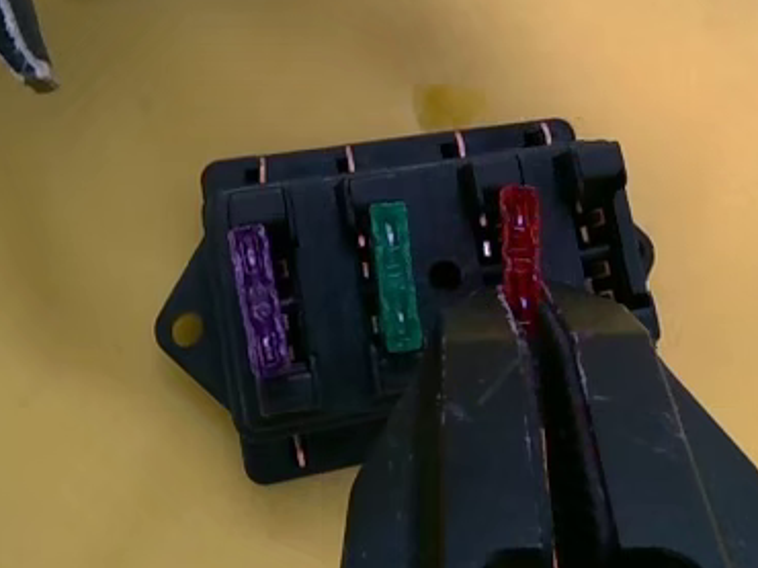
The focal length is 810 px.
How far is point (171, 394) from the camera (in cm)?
12.8
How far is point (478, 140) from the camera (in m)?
0.140
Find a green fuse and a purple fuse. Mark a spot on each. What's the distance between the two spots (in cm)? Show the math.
Green fuse: pixel (396, 275), depth ≈ 12.4 cm
Purple fuse: pixel (259, 306), depth ≈ 12.2 cm
Offset in the image plane ≈ 2.1 cm
Depth offset = 12.4 − 12.2 = 0.2 cm
Total distance = √(offset in the image plane² + depth offset²) = √(2.1² + 0.2²) = 2.1 cm
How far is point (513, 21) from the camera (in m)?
0.159
